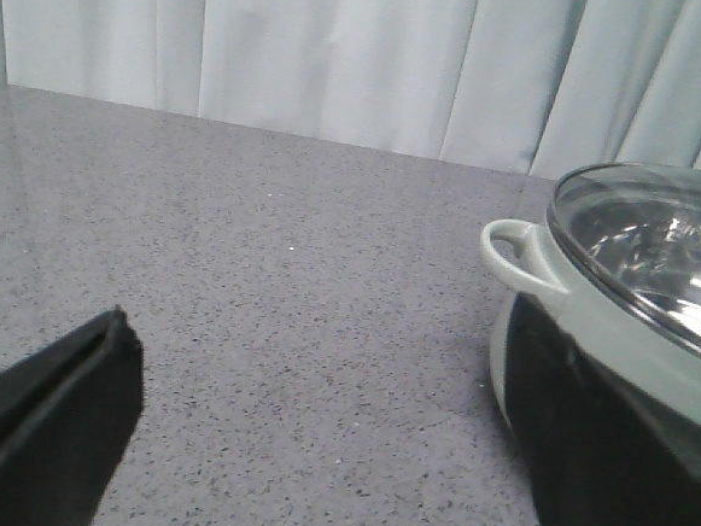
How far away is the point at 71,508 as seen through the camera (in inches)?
3.28

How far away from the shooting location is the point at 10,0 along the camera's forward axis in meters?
0.70

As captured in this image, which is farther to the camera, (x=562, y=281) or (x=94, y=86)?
(x=94, y=86)

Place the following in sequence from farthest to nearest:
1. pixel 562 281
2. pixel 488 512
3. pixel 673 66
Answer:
1. pixel 673 66
2. pixel 488 512
3. pixel 562 281

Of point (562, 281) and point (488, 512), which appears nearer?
point (562, 281)

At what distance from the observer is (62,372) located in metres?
0.08

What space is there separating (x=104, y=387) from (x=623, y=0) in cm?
71.5

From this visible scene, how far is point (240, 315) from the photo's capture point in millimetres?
439

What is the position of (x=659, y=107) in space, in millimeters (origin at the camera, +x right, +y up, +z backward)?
(368, 185, -707)

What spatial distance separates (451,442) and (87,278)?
0.949 ft

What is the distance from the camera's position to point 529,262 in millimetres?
333

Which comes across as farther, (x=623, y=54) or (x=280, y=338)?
(x=623, y=54)

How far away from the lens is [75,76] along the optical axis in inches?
29.64

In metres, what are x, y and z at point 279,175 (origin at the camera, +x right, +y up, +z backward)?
(-0.079, 0.098, -0.654)

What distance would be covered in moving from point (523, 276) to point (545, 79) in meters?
0.48

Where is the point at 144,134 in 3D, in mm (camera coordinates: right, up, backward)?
(-246, 153, -695)

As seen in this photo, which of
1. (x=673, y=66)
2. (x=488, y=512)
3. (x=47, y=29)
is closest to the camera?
(x=488, y=512)

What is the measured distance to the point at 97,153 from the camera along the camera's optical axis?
0.63m

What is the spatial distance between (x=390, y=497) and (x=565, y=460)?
0.843 feet

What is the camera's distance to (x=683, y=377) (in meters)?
0.26

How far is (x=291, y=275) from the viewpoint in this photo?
49.3 centimetres

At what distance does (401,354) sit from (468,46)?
0.42 m

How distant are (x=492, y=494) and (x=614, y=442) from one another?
0.933 feet
